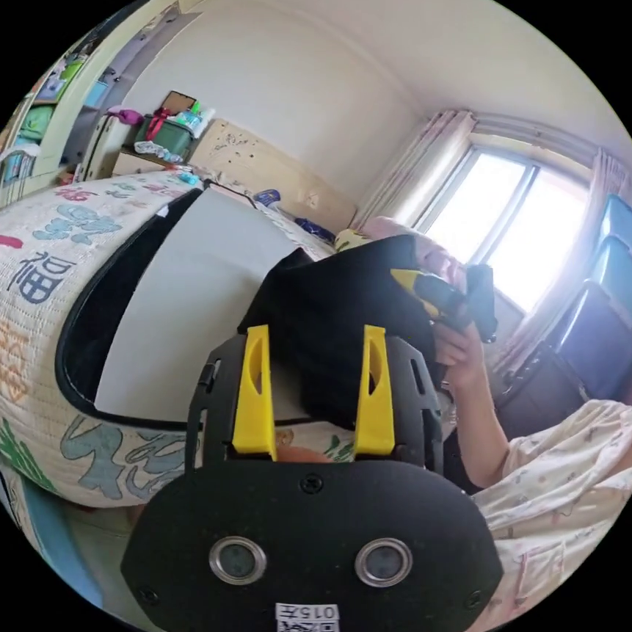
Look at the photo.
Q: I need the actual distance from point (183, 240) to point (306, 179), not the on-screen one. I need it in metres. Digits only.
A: 3.35
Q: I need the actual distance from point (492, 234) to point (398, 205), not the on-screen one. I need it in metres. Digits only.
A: 1.40
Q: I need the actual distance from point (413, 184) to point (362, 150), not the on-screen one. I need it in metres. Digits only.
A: 1.23
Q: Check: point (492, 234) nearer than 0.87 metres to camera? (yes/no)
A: No.
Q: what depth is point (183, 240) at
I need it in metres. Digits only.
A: 0.32
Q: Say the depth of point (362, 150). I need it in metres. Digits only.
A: 2.92
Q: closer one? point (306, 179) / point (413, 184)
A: point (413, 184)
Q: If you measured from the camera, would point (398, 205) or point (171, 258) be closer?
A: point (171, 258)
